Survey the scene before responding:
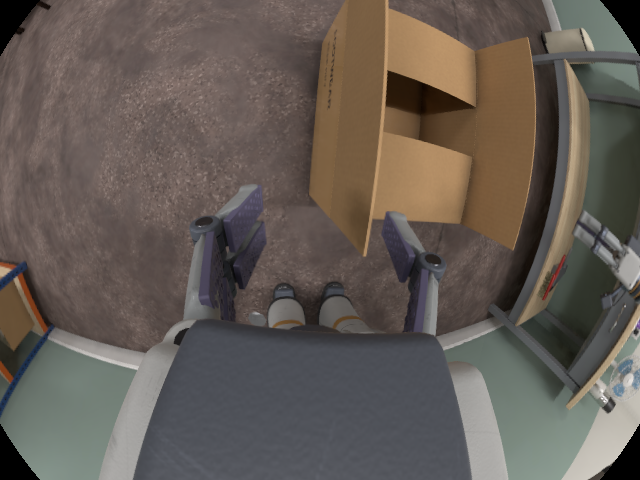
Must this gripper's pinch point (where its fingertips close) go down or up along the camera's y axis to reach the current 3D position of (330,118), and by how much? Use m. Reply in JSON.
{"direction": "up", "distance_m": 0.228}

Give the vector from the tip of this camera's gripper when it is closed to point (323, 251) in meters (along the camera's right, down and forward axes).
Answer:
(0.009, 0.042, 0.563)

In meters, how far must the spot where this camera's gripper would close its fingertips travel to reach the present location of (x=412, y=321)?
0.078

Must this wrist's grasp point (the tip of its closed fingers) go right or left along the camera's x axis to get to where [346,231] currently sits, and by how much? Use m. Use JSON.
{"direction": "right", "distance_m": 0.035}

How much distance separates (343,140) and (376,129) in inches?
4.53

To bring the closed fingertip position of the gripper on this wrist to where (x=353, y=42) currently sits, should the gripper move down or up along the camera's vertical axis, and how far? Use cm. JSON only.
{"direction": "up", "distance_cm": 29.7}

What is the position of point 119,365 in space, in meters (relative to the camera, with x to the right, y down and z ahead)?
(-0.917, 0.574, 0.601)

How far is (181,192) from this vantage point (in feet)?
1.769

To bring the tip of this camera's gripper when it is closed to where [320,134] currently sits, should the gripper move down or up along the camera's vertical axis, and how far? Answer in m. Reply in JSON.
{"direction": "up", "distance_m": 0.237}

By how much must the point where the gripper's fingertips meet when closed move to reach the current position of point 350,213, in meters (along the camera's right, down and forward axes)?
(0.038, -0.029, 0.157)

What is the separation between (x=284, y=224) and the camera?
0.638 m

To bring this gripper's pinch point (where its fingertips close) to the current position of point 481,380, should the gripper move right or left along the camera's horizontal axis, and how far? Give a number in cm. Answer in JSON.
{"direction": "right", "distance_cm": 3.4}

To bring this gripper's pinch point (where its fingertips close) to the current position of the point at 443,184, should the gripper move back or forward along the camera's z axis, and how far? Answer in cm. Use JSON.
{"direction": "forward", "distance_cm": 28.8}

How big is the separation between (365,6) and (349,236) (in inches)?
13.57

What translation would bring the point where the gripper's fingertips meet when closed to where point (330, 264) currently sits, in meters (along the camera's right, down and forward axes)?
(0.032, 0.086, 0.585)

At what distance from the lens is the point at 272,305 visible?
25.72 inches

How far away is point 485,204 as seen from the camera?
1.277 ft

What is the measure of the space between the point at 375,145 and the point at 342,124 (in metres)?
0.135

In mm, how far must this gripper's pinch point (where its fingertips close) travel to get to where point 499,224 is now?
430

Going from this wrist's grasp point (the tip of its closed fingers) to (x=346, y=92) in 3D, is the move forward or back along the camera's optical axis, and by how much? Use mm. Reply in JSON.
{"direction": "forward", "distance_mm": 158}
